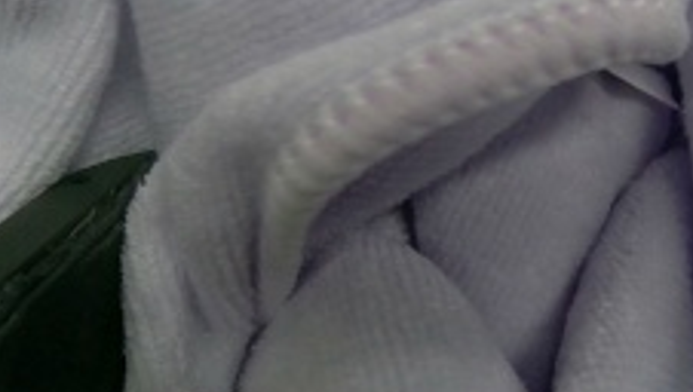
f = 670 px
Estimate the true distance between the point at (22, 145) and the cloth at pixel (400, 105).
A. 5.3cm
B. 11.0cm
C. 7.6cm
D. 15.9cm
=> A. 5.3cm
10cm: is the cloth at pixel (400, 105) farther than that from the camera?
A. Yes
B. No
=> B. No
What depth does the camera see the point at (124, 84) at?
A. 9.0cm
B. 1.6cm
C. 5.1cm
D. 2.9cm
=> A. 9.0cm
